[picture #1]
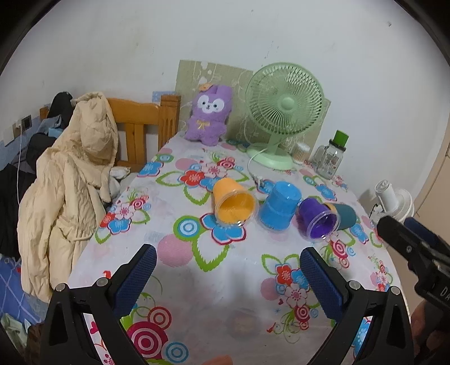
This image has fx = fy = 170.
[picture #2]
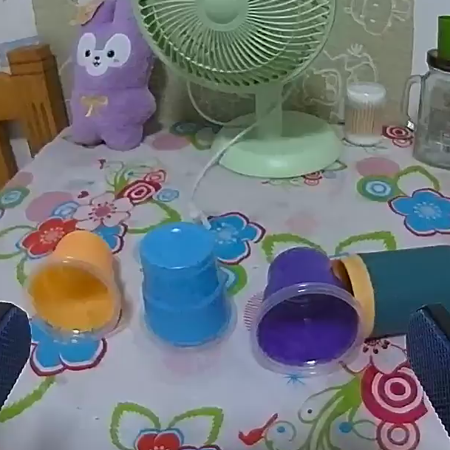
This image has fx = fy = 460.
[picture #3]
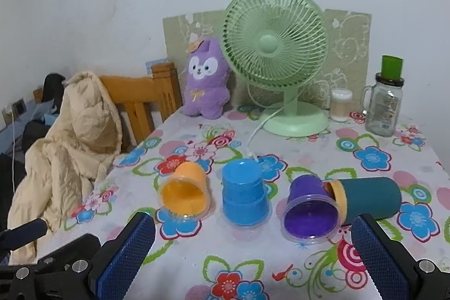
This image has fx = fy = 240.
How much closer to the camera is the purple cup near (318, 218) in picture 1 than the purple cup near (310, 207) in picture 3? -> 2.0 inches.
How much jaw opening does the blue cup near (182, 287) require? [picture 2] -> Approx. 2.4 inches.
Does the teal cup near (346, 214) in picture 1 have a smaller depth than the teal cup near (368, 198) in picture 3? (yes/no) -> No.
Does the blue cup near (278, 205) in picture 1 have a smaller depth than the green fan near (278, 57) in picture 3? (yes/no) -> Yes.
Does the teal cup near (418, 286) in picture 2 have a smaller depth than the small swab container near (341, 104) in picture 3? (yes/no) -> Yes.
